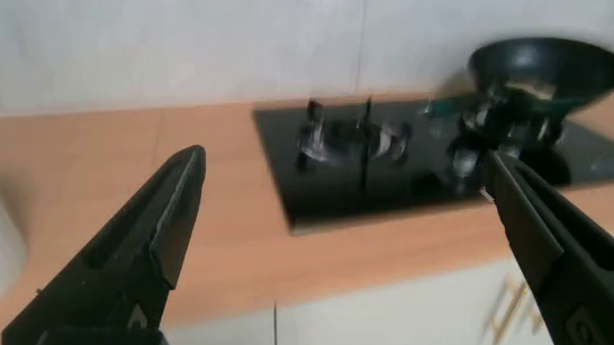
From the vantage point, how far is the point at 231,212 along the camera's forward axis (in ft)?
1.565

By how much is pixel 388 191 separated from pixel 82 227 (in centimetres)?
39.5

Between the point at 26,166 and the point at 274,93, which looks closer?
the point at 26,166

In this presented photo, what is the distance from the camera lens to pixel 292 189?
20.31 inches

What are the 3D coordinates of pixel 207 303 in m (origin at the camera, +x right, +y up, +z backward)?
(-0.101, -0.133, -0.376)

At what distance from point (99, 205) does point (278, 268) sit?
25.3cm

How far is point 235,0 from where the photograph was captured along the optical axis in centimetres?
65.3

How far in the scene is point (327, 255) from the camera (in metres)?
0.431

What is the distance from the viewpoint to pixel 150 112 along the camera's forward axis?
0.695 m

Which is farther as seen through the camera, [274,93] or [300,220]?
[274,93]

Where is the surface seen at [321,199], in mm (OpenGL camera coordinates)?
(19, -36, -502)

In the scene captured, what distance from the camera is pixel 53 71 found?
0.667 meters

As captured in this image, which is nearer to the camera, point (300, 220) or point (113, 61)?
point (300, 220)

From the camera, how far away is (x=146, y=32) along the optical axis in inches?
25.84

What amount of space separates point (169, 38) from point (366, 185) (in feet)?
1.477

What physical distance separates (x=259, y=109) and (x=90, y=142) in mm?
292

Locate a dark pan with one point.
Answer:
(545, 73)

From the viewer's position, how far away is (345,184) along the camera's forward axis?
0.530 metres
